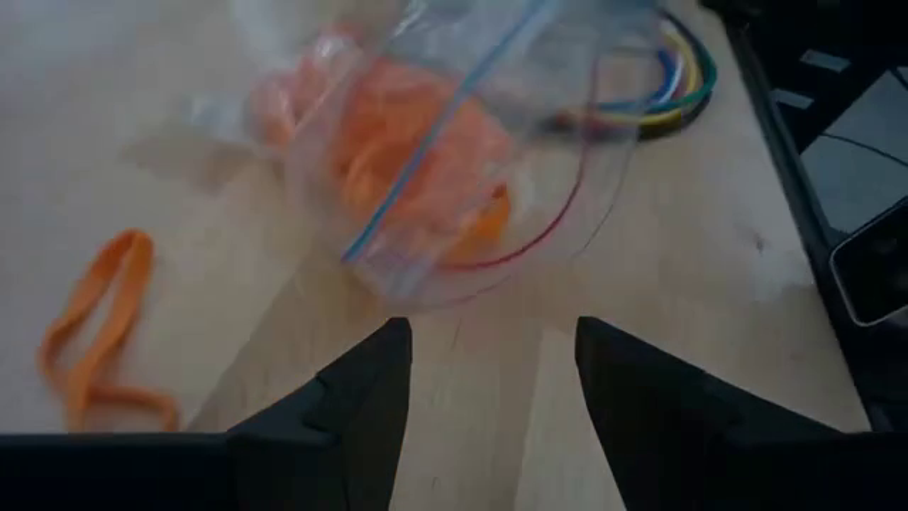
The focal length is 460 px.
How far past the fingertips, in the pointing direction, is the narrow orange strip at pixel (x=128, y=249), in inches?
1.7 in in the pointing direction.
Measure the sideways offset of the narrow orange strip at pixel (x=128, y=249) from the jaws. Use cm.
I'd say 11.6 cm to the left.
